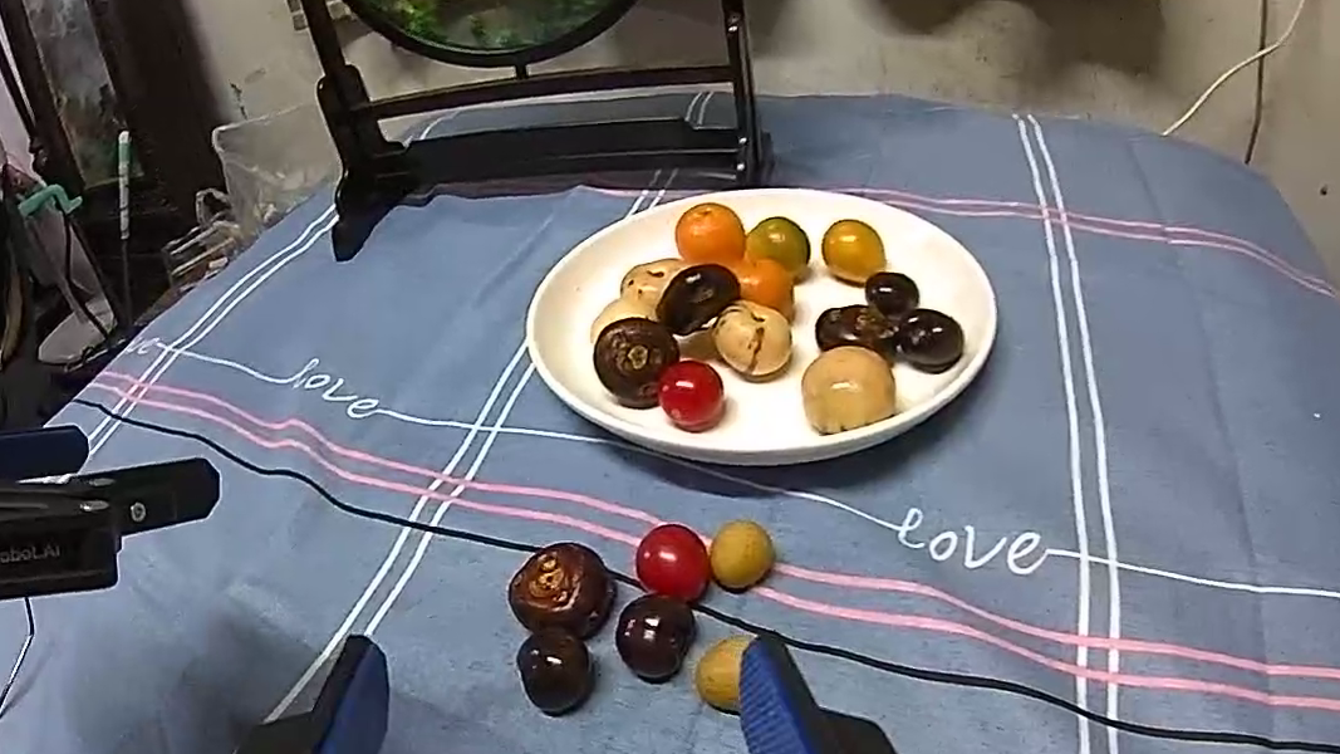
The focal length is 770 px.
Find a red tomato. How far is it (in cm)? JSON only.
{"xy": [673, 562], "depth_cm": 30.1}
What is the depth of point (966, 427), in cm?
33.6
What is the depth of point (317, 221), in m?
0.677
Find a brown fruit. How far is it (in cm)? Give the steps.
Location: (563, 587)
Opposite edges: (513, 578), (611, 599)
Span in pixels = sqrt((611 - 513)**2 + (599 - 578)**2) = 100 px
Actual span ~ 4.1 cm
Distance from the camera = focal length * actual span / span in pixels = 770 * 4.1 / 100 = 31.6 cm
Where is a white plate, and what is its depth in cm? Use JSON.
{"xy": [946, 264], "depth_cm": 39.8}
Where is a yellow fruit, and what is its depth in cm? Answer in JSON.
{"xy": [717, 675], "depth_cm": 26.3}
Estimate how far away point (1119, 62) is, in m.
0.791
